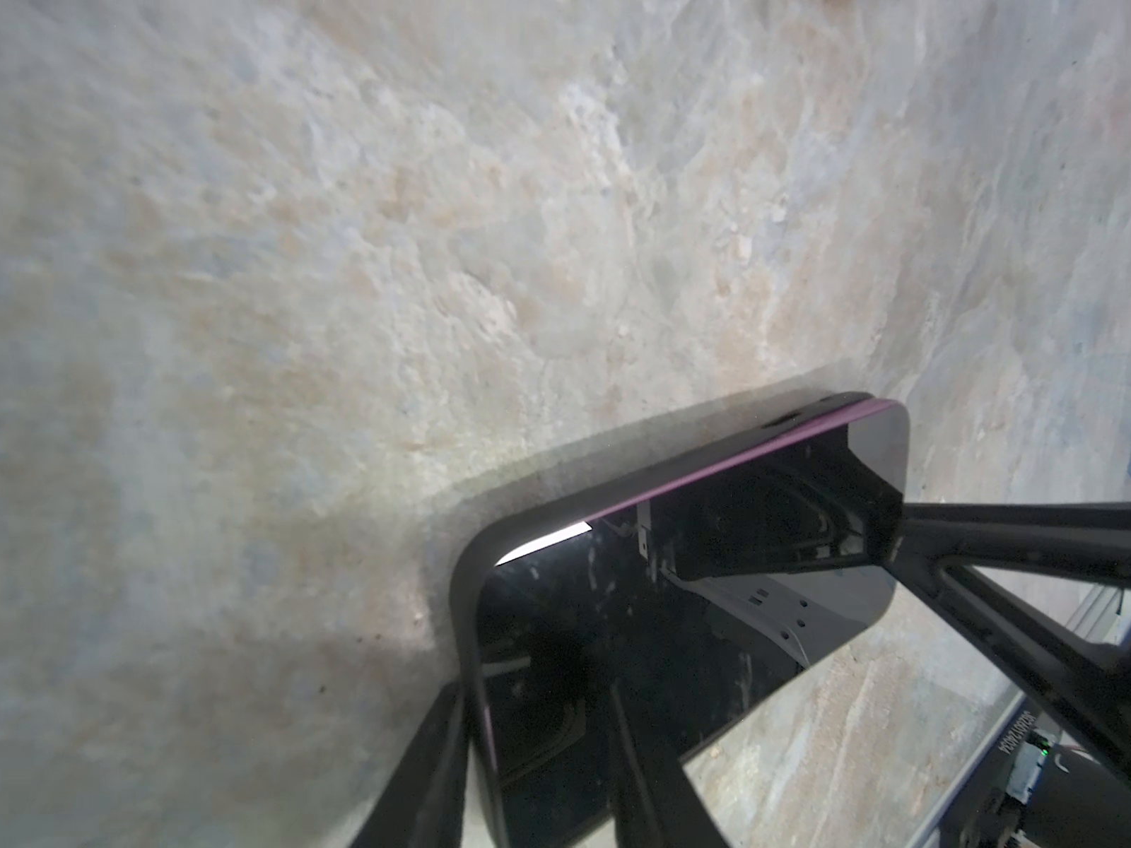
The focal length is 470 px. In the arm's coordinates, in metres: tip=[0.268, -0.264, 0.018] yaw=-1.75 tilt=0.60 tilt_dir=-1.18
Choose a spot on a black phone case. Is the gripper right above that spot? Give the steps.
Black phone case: at (466, 588)
Spot straight below the gripper: (534, 707)
Gap right in the picture ≈ -0.013 m
Gap up in the picture ≈ 0.025 m
Picture right, in the arm's axes = (cos(yaw), sin(yaw)) = (cos(-1.75), sin(-1.75)) = (-0.178, -0.984)
Picture up, in the arm's axes = (-sin(yaw), cos(yaw)) = (0.984, -0.178)
Move = gap right * picture right + gap up * picture up = -0.013 * (-0.178, -0.984) + 0.025 * (0.984, -0.178) = (0.027, 0.008) m
Goal = tip + move = (0.268, -0.264) + (0.027, 0.008) = (0.295, -0.256) m
Length of the move = sqrt(0.027^2 + 0.008^2) = 0.028 m
Lined up (within 0.02 m)? 0.028 >= 0.02, so no
